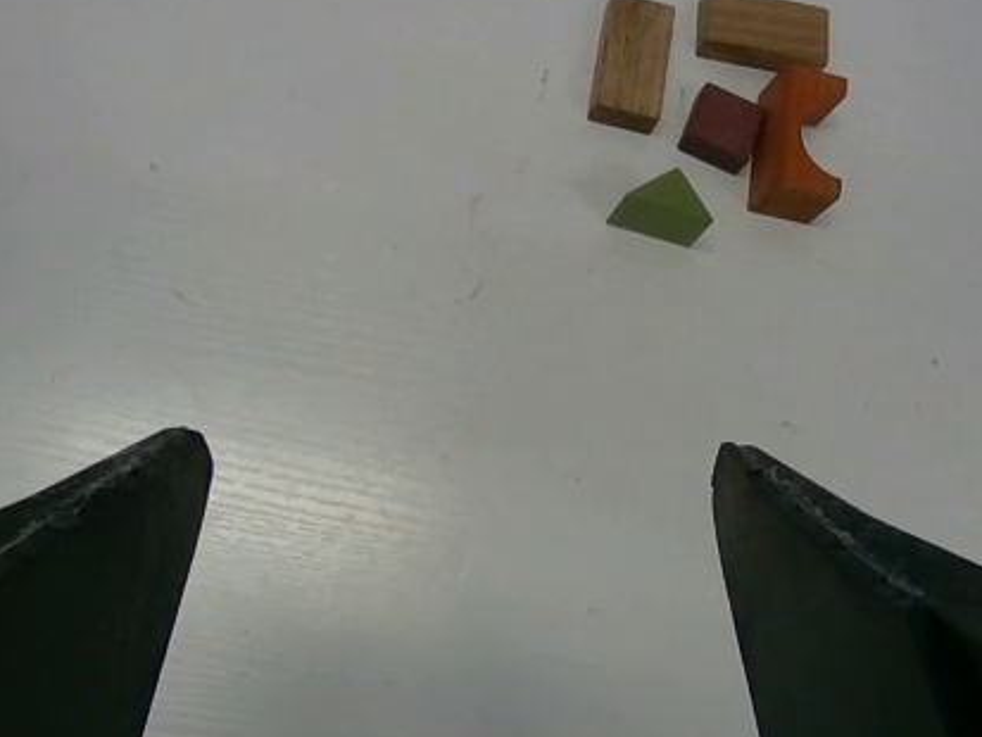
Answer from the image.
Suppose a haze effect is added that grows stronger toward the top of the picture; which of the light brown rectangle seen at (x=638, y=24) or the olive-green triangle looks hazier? the light brown rectangle
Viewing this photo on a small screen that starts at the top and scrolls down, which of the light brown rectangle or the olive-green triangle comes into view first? the light brown rectangle
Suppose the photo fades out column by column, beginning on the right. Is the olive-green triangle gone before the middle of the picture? yes
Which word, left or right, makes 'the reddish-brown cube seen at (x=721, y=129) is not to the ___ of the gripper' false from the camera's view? right
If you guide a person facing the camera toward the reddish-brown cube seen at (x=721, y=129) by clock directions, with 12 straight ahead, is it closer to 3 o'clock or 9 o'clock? 9 o'clock
